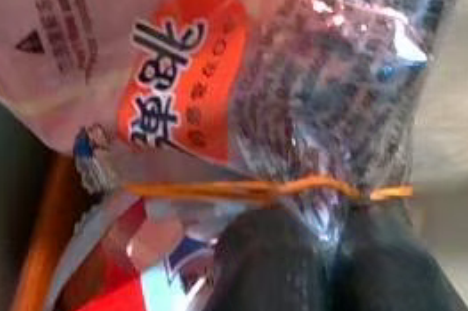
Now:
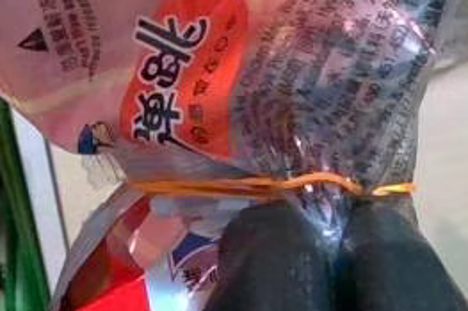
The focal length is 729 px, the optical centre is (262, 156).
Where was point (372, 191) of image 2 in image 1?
moved
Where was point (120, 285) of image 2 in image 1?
on the gripper
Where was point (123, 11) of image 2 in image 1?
moved
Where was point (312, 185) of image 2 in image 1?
moved
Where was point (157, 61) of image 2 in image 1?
moved
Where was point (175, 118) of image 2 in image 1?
moved
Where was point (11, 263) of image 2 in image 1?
out of view
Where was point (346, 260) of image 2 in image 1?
on the gripper
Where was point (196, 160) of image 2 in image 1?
moved
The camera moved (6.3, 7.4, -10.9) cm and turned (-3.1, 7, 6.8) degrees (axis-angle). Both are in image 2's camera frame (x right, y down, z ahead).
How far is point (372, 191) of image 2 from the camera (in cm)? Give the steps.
Match in image 1: it moved, so can't triangulate
Estimated depth ≈ 9.5 cm
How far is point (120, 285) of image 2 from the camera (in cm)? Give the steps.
Match in image 1: it moves with the camera, so can't triangulate
Estimated depth ≈ 11.4 cm
